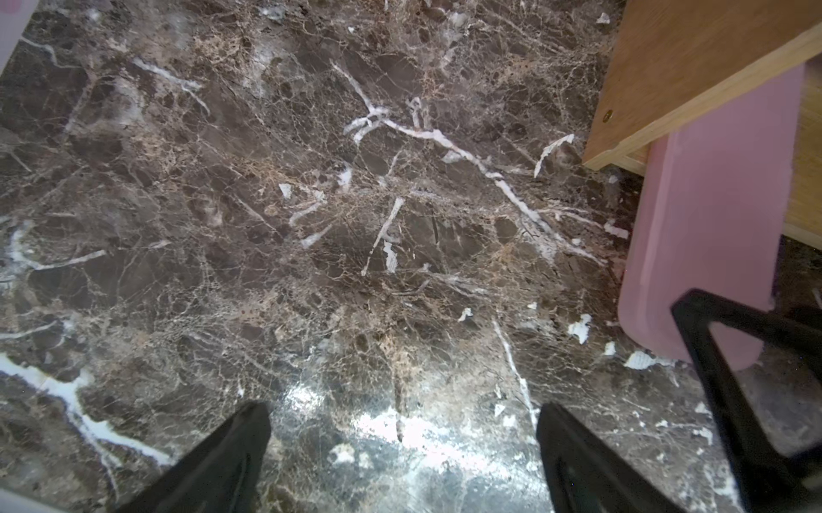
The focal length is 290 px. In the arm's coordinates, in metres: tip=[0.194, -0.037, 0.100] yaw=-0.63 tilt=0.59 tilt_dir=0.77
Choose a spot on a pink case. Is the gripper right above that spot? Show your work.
Pink case: at (717, 175)
Going straight down, the gripper lands at: (385, 356)
Error right in the picture: about 0.219 m
Error up in the picture: about 0.110 m
Picture right, in the arm's axes = (cos(yaw), sin(yaw)) = (cos(-0.63), sin(-0.63)) = (0.808, -0.589)
Picture up, in the arm's axes = (-sin(yaw), cos(yaw)) = (0.589, 0.808)
Move = error right * picture right + error up * picture up = 0.219 * (0.808, -0.589) + 0.110 * (0.589, 0.808) = (0.242, -0.040) m
New position = tip + move = (0.194, -0.037) + (0.242, -0.040) = (0.436, -0.077) m
Length of the move = sqrt(0.242^2 + (-0.040)^2) = 0.245 m
Lined up (within 0.02 m)? 0.245 >= 0.02, so no
